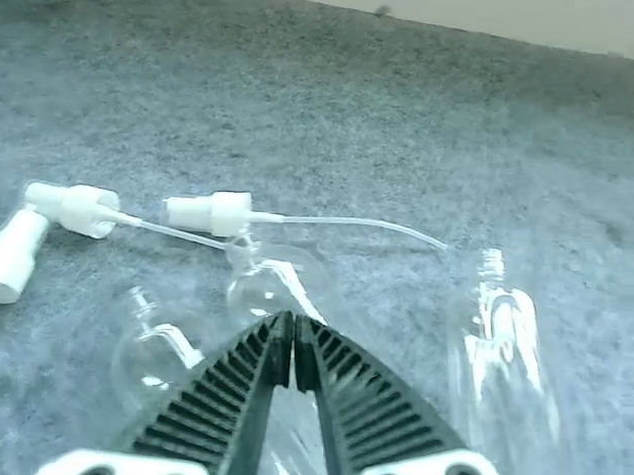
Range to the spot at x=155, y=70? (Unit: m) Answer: 0.311 metres.
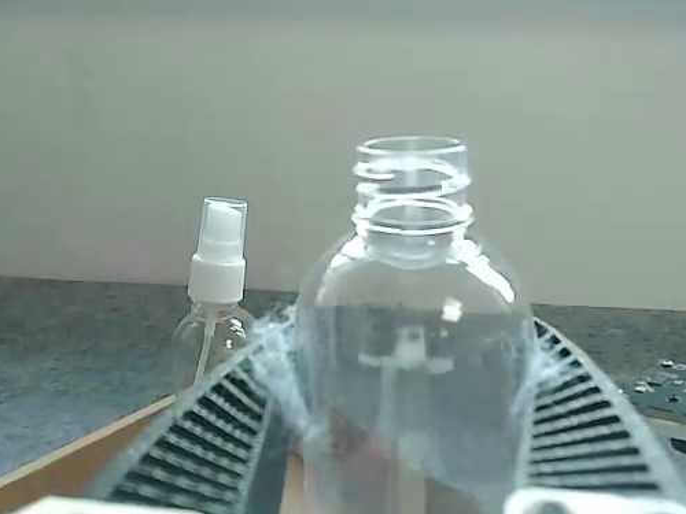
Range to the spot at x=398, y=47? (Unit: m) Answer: 0.412 metres.
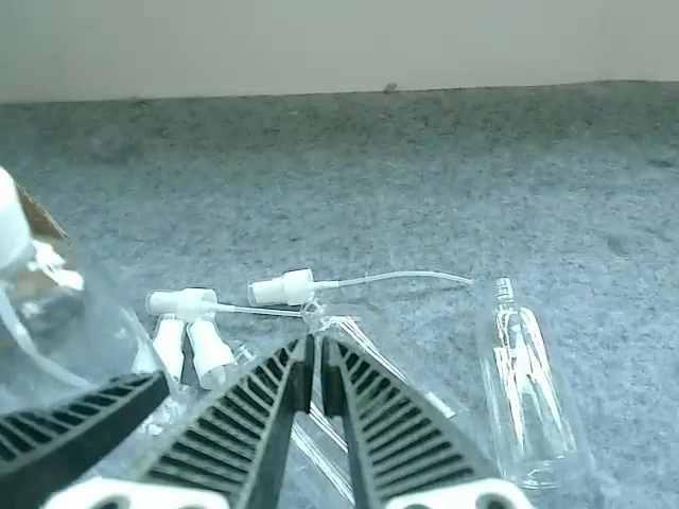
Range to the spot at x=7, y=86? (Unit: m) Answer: 0.503 metres.
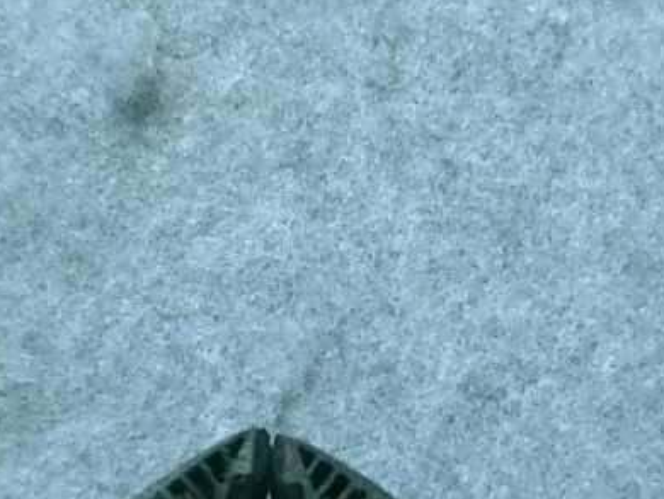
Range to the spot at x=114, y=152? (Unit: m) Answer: 0.182 metres.
